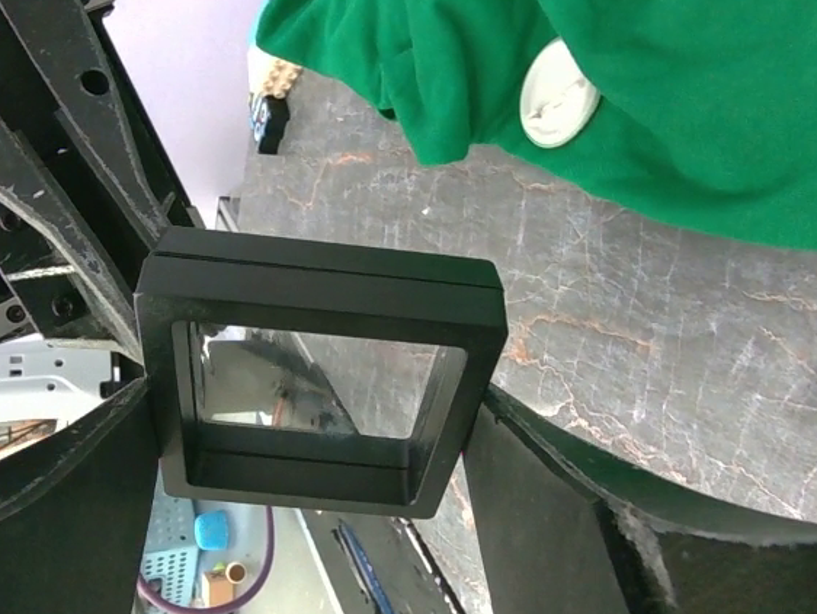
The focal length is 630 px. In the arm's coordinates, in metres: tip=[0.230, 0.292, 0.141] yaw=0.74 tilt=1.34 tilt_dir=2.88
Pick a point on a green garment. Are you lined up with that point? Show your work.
Green garment: pixel (759, 134)
Where the gripper would land if lowered straight down: (690, 381)
Offset right in the picture: about 0.033 m
Offset up in the picture: about 0.069 m
Picture right, in the arm's axes = (cos(yaw), sin(yaw)) = (cos(0.74), sin(0.74)) = (0.738, 0.674)
Picture up, in the arm's axes = (-sin(yaw), cos(yaw)) = (-0.674, 0.738)
Move = offset right * picture right + offset up * picture up = 0.033 * (0.738, 0.674) + 0.069 * (-0.674, 0.738) = (-0.022, 0.073) m
New position = tip + move = (0.230, 0.292) + (-0.022, 0.073) = (0.208, 0.365) m
Length of the move = sqrt((-0.022)^2 + 0.073^2) = 0.076 m
Lined up (within 0.02 m)? 0.076 >= 0.02, so no
